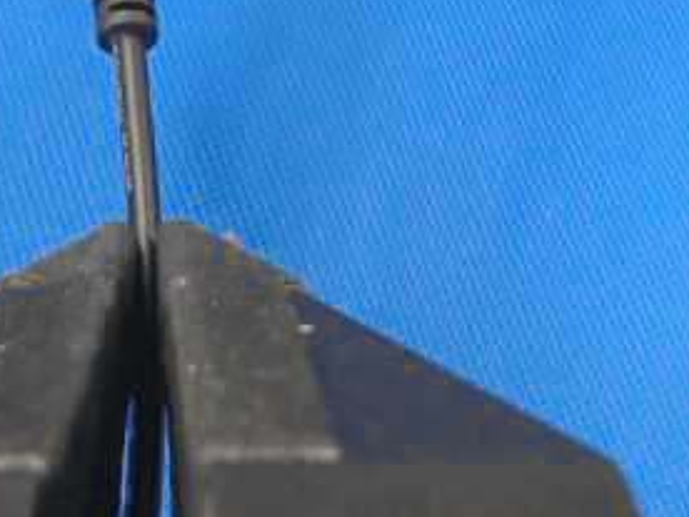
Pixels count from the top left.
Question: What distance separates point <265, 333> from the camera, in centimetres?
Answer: Approximately 11.5 centimetres.

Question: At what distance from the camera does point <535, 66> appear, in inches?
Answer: Looks like 10.0 inches.

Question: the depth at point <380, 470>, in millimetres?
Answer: The depth is 94 millimetres.

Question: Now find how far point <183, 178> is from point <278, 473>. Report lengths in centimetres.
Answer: Around 14.2 centimetres, point to point.

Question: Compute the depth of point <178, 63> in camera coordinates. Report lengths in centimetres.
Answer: Around 24.0 centimetres.

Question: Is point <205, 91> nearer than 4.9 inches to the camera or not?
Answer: No

